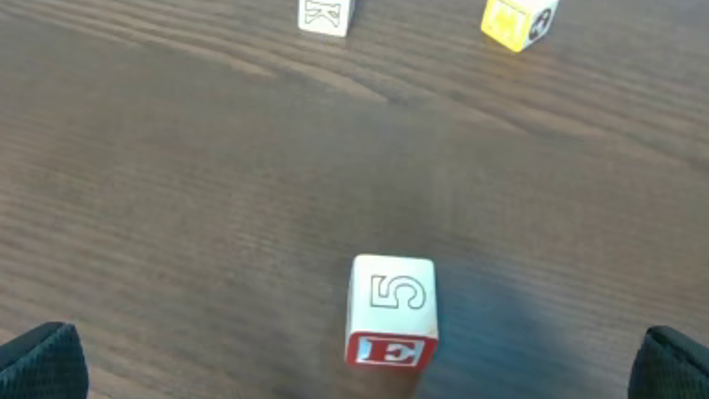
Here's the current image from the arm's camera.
Operator: What direction, left or right, puts the gripper in line with the block @ (392, 328)?
[A] left
[B] right
Robot: B
Operator: how much to nudge the hand left or right for the cube @ (522, 0)
[A] left: 10 cm
[B] right: 10 cm
Robot: B
Operator: Give the along-axis distance from the fingertip plane to the block @ (392, 328).
[A] 4 cm
[B] 8 cm
[C] 6 cm
Robot: B
